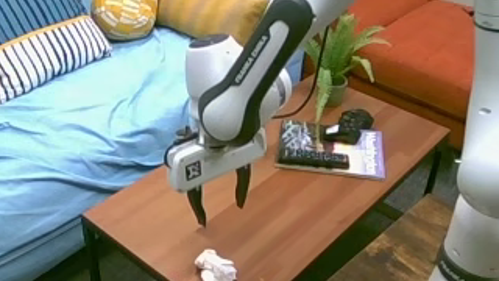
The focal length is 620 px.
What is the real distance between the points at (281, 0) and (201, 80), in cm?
22.9
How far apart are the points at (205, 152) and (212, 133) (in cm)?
15.2
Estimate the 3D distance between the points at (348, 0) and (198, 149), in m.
0.37
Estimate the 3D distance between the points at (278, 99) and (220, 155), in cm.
18.4
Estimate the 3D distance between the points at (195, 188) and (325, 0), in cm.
42.8
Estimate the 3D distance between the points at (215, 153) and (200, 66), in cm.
17.4
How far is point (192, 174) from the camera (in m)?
1.07
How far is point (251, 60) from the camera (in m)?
0.85
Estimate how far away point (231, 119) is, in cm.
89.3
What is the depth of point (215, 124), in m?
0.91
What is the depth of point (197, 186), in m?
1.10
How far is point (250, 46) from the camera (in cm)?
84.7
